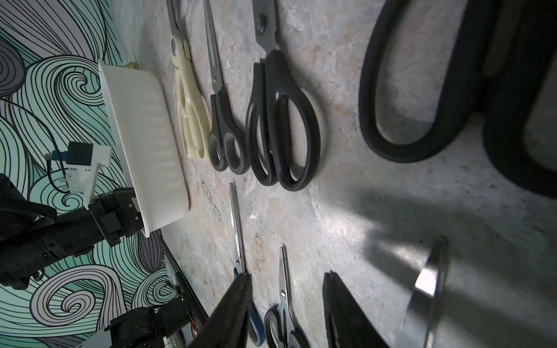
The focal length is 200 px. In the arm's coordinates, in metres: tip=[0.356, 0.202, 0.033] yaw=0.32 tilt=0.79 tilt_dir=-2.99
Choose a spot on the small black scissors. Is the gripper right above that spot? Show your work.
Small black scissors: at (275, 88)
Going straight down, the gripper lands at: (325, 247)
Error right in the picture ≈ -0.033 m
Error up in the picture ≈ 0.082 m
Picture right, in the arm's axes = (cos(yaw), sin(yaw)) = (cos(0.32), sin(0.32)) = (0.949, 0.315)
Picture up, in the arm's axes = (-sin(yaw), cos(yaw)) = (-0.315, 0.949)
Move = error right × picture right + error up × picture up = -0.033 × (0.949, 0.315) + 0.082 × (-0.315, 0.949) = (-0.057, 0.067) m
Target = tip + move = (0.356, 0.202) + (-0.057, 0.067) = (0.299, 0.269) m
Length of the move = √((-0.057)² + 0.067²) = 0.088 m
Lined up (within 0.02 m)? 0.088 ≥ 0.02, so no
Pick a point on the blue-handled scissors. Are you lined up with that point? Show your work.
Blue-handled scissors: at (256, 330)
Going straight down, the gripper lands at: (325, 247)
Error right in the picture ≈ -0.071 m
Error up in the picture ≈ -0.141 m
Picture right, in the arm's axes = (cos(yaw), sin(yaw)) = (cos(0.32), sin(0.32)) = (0.949, 0.315)
Picture up, in the arm's axes = (-sin(yaw), cos(yaw)) = (-0.315, 0.949)
Move = error right × picture right + error up × picture up = -0.071 × (0.949, 0.315) + (-0.141) × (-0.315, 0.949) = (-0.023, -0.156) m
Target = tip + move = (0.356, 0.202) + (-0.023, -0.156) = (0.333, 0.046) m
Length of the move = √((-0.023)² + (-0.156)²) = 0.158 m
Lined up (within 0.02 m)? 0.158 ≥ 0.02, so no
